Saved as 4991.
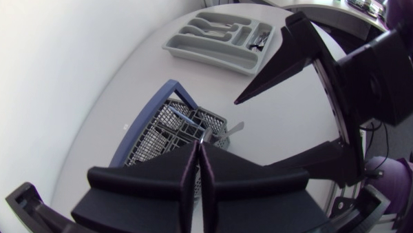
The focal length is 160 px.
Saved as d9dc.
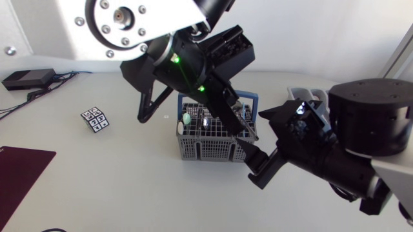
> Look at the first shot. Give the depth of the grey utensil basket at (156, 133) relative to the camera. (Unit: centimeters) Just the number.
29.2
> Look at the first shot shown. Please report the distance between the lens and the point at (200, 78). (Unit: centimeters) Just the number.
48.6
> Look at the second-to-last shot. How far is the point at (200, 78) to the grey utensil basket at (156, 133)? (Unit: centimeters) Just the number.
26.0
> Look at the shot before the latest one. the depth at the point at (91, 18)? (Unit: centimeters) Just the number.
41.3
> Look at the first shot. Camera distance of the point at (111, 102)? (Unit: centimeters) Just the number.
54.0
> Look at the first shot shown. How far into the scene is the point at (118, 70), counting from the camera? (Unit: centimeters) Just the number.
63.5
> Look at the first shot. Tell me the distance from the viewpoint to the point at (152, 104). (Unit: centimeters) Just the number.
19.8
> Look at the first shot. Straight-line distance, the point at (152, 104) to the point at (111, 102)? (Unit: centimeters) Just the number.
46.1
